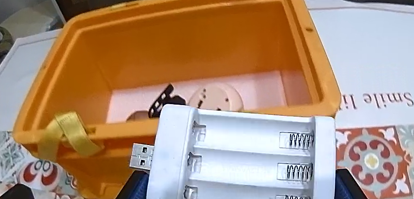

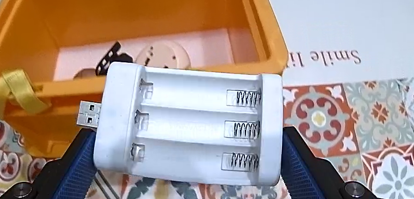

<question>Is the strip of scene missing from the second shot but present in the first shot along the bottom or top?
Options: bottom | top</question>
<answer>top</answer>
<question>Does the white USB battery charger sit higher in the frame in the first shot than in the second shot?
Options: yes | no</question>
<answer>no</answer>
